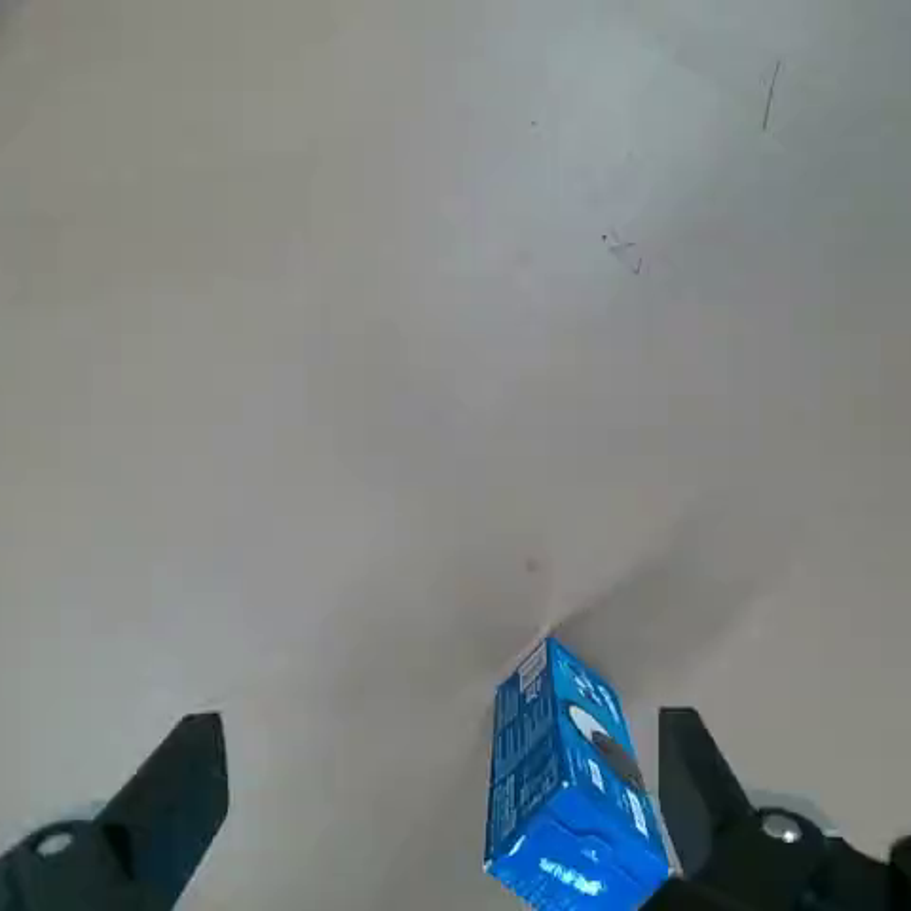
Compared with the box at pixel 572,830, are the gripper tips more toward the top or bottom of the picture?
The gripper tips are nearer the top of the picture than the box at pixel 572,830.
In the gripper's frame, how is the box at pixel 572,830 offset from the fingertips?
Move the gripper 4.3 cm right, 11.6 cm down and 13.6 cm forward.
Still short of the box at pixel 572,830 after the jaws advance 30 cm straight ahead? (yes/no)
No
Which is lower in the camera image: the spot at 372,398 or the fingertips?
The fingertips are lower in the camera image.
